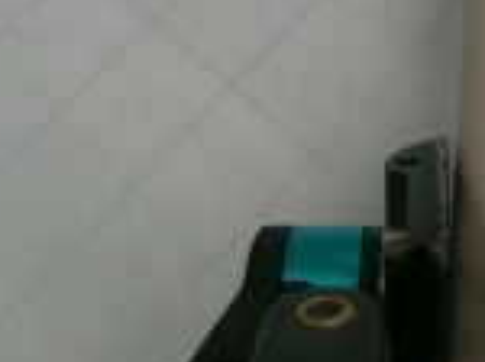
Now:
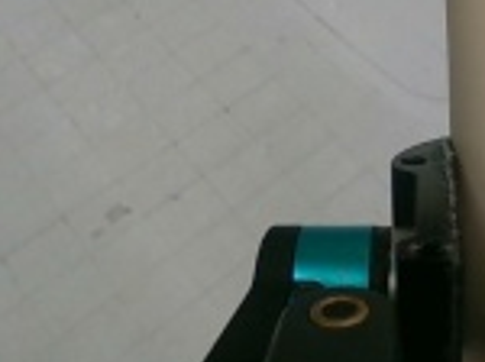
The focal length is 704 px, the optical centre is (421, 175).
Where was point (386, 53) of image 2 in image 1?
out of view
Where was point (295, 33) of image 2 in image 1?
out of view
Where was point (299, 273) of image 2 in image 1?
on the gripper
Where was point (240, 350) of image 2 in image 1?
on the gripper
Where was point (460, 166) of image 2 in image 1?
on the gripper
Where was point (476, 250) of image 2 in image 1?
moved
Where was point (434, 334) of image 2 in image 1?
on the gripper
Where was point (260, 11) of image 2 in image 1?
out of view
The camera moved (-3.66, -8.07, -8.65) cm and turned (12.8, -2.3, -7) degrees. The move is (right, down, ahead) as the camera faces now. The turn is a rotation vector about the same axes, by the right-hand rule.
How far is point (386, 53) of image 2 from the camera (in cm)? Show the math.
Same point in image 1: out of view, so can't triangulate
Depth ≈ 28.8 cm
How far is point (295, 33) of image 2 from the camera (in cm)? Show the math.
Same point in image 1: out of view, so can't triangulate
Depth ≈ 29.3 cm
